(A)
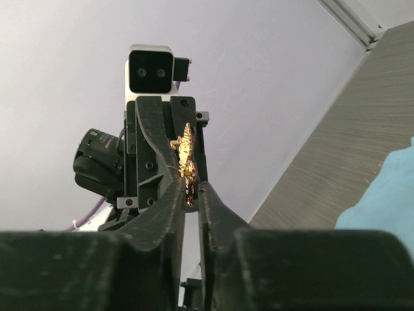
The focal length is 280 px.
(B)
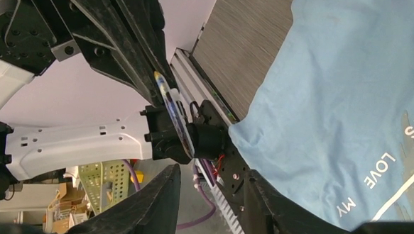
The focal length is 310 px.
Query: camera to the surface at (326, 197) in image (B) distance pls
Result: 14.2 in
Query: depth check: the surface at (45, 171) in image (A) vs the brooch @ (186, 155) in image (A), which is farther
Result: the surface at (45, 171) in image (A)
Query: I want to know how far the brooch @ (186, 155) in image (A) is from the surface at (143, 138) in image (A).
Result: 3.1 in
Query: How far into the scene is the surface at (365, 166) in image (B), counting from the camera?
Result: 13.1 in
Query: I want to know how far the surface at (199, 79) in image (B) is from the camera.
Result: 26.1 in
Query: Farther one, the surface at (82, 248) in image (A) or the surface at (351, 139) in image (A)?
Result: the surface at (351, 139) in image (A)
